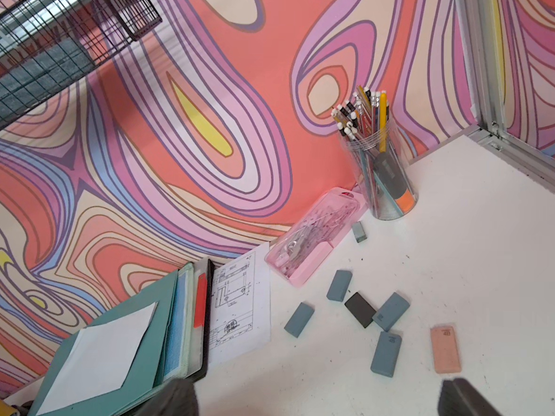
| the surface at (21,290) depth estimate | 68.6 centimeters. |
| depth to the surface at (297,378) | 41.4 centimeters. |
| the surface at (503,353) camera range | 29.8 centimeters. |
| more distant of the surface at (244,189) / the surface at (363,401) | The surface at (244,189). |
| the surface at (231,403)/the surface at (120,255) farther from lens | The surface at (120,255). |
| Euclidean distance the surface at (21,290) to the surface at (231,403) | 50.0 centimeters. |
